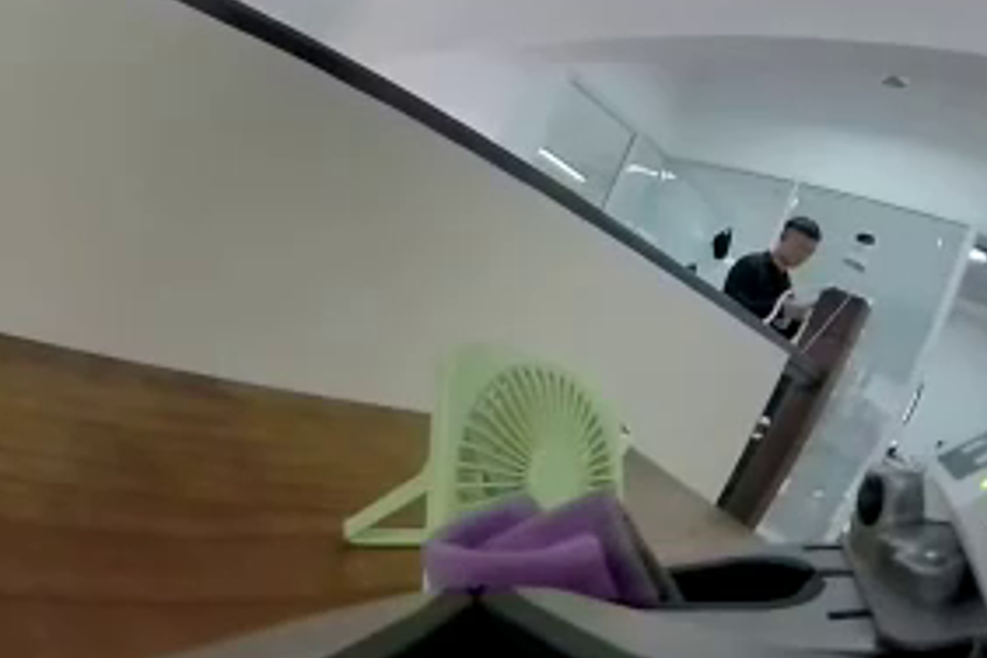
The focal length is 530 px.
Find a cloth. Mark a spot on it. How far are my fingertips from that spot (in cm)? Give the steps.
Where the fingertips would meet: pixel (512, 577), depth ≈ 11.0 cm
Cloth: pixel (544, 547), depth ≈ 17.0 cm
Forward = object depth − fingertip depth = 17.0 − 11.0 = 6.0 cm
Right of the fingertips ≈ 1.5 cm
Down from the fingertips ≈ 1.9 cm
Distance = √(forward² + right² + down²) = √(6.0² + 1.5² + 1.9²) = 6.5 cm
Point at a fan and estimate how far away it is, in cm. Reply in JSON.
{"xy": [530, 442], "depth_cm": 24.7}
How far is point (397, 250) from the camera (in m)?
0.458
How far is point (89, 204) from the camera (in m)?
0.306
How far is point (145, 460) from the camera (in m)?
0.265
